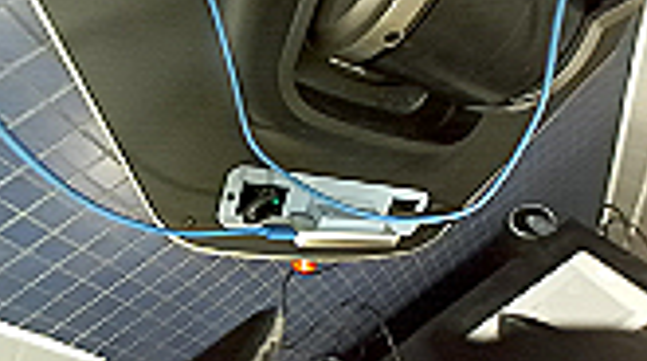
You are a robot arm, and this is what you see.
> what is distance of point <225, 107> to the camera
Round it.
24 cm
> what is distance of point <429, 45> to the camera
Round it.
20 cm
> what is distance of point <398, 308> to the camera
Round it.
113 cm
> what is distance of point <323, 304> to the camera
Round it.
94 cm
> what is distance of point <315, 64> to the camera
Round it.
30 cm
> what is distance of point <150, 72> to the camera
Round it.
21 cm
